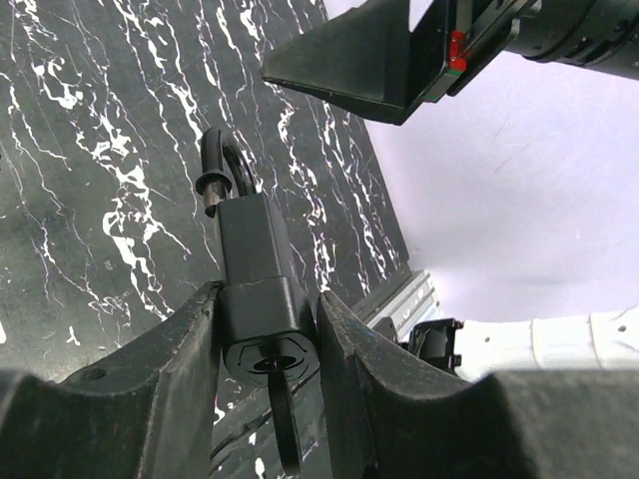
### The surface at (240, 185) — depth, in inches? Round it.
6 inches

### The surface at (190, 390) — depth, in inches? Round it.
3 inches

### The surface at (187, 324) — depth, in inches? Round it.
4 inches

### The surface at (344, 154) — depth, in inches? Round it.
27 inches

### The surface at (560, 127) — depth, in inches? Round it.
26 inches

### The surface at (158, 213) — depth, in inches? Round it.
15 inches

